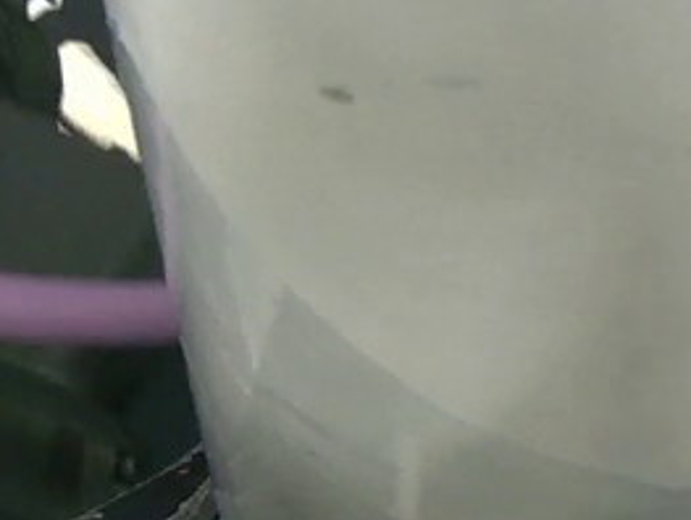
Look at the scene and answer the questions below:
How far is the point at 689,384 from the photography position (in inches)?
2.43

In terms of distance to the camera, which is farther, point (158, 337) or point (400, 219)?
point (158, 337)

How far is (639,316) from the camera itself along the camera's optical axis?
5.9 cm

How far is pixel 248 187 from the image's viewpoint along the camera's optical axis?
0.206ft

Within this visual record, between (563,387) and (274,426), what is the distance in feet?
0.07

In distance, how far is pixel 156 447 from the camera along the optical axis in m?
0.15

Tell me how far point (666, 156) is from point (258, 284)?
0.03 m

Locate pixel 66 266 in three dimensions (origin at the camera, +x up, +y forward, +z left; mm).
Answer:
(-1, 152, 38)

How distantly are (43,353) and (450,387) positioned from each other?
90mm

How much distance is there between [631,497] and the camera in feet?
0.22

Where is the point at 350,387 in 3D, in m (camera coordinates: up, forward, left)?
(-0.008, 0.067, 0.000)

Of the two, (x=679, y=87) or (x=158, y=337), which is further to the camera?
(x=158, y=337)

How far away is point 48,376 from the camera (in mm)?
141

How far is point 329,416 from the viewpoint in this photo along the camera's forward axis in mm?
69

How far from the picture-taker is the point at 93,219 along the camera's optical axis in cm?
15.6

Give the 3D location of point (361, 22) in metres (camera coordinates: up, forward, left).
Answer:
(0.012, 0.052, -0.001)

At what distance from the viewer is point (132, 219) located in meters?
0.15
